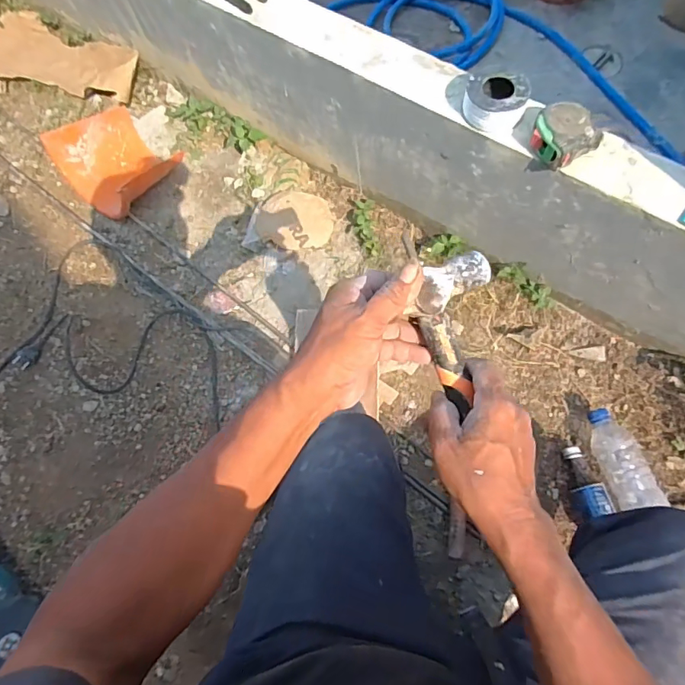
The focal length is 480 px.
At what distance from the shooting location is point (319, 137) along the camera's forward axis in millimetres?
931

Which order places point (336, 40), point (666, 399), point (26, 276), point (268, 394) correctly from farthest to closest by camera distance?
point (26, 276) → point (666, 399) → point (336, 40) → point (268, 394)

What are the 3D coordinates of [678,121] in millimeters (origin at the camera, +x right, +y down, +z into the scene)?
(743, -489, 1023)

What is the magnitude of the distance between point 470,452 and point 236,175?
36.14 inches

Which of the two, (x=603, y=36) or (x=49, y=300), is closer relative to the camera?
(x=49, y=300)

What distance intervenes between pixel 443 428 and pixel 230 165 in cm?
91.3

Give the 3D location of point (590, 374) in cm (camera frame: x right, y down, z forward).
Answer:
(44.7, 5.7, 85.7)

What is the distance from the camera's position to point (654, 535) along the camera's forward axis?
1.787 feet

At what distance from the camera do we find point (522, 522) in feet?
1.166

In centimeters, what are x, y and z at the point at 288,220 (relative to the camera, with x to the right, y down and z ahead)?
(-11.4, -26.1, 101.0)

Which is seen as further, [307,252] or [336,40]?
[307,252]

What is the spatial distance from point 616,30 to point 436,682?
142.4 cm

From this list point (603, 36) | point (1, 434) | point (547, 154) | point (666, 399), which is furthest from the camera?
point (603, 36)

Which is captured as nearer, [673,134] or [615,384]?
[615,384]

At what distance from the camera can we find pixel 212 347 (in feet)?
3.057

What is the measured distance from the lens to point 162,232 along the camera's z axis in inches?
40.99

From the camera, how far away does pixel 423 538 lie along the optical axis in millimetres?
798

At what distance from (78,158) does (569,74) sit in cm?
115.5

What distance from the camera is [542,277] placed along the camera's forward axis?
0.866 m

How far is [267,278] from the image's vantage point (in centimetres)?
98.5

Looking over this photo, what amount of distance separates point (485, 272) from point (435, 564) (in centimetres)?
55.2

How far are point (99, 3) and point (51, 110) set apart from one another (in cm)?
28.4

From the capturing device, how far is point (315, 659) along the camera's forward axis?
1.491 ft
